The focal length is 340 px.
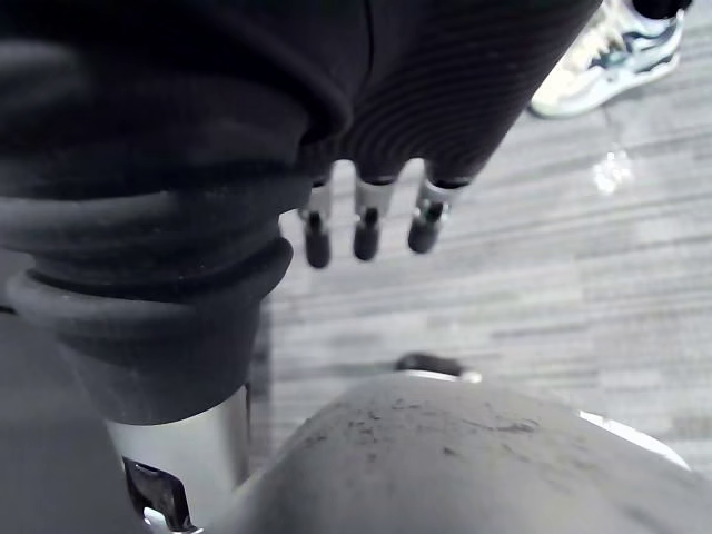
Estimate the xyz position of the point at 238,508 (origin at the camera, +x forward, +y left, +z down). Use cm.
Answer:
(8.1, 2.6, 5.6)

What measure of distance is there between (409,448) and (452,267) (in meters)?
0.486

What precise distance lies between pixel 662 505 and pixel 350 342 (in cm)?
50.4

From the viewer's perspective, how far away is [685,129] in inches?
19.55

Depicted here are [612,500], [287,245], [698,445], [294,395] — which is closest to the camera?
[287,245]

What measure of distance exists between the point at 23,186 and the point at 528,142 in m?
0.664

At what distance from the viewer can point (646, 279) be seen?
480 millimetres

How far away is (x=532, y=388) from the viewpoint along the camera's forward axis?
505 mm

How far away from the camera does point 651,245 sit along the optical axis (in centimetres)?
48.6

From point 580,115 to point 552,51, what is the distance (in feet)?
2.085

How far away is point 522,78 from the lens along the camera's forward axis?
69 millimetres

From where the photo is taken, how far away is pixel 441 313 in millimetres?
567

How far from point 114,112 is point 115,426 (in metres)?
0.070

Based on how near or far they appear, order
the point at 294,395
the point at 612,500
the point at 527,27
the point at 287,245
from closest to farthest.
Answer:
the point at 527,27
the point at 287,245
the point at 612,500
the point at 294,395

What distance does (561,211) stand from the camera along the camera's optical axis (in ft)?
1.751

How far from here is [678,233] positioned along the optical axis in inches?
18.78

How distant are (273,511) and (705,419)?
61.3 cm

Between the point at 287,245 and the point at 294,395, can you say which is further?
the point at 294,395

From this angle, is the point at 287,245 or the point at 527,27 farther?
the point at 287,245

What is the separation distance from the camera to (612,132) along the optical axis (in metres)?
0.530

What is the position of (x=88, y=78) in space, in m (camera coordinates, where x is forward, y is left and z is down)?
(0.043, 0.034, -0.026)

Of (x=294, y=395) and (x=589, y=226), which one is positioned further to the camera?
(x=294, y=395)

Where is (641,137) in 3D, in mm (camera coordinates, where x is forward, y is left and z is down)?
(515, -455, -219)
